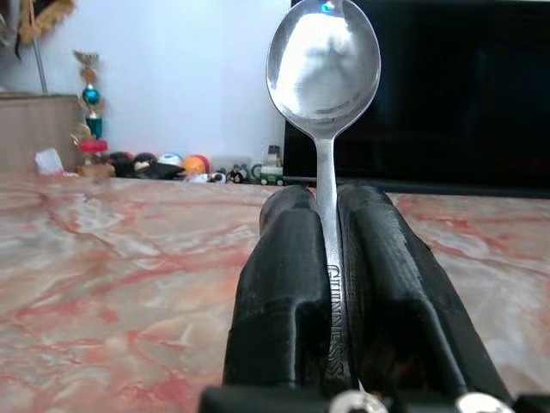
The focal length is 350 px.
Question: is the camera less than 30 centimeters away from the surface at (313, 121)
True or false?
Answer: True

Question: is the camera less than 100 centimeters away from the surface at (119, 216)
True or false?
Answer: True

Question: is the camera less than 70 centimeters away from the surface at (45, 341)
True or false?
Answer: True

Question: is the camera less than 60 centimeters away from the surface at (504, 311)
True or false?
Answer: True

